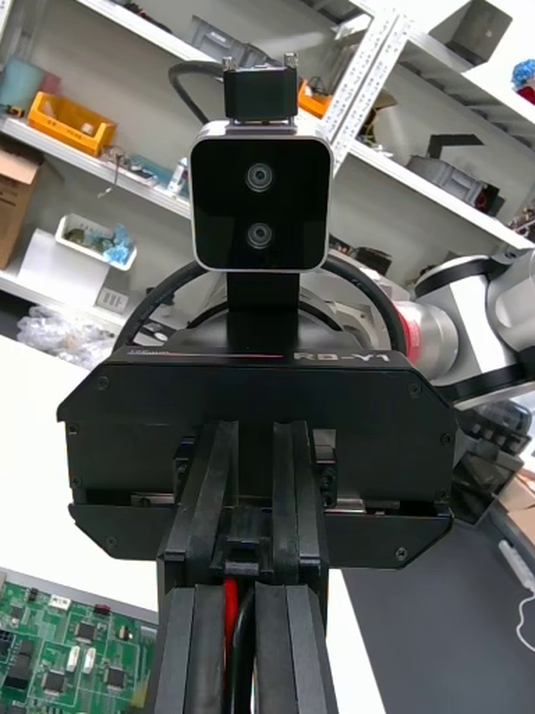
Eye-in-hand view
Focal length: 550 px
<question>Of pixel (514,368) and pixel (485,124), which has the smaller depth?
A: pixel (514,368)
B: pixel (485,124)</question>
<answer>A: pixel (514,368)</answer>
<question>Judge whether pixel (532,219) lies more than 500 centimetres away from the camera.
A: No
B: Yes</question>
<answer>A: No</answer>
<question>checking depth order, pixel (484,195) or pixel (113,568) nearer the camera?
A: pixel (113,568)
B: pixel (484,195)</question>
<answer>A: pixel (113,568)</answer>
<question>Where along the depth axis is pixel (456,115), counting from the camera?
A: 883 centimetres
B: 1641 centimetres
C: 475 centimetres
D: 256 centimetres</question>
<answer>D: 256 centimetres</answer>
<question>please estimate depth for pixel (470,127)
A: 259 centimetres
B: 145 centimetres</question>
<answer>A: 259 centimetres</answer>
